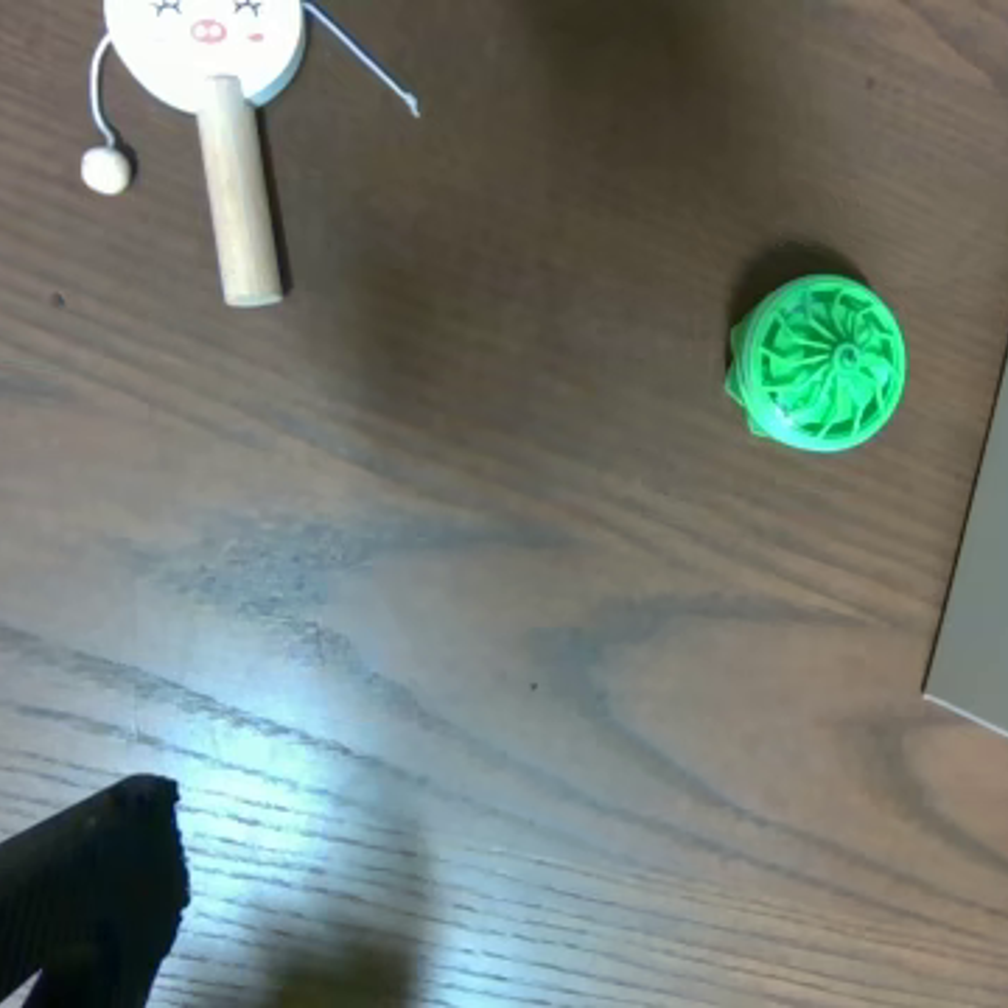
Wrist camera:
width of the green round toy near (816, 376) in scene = 5.0 centimeters
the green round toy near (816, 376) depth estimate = 26.4 centimeters
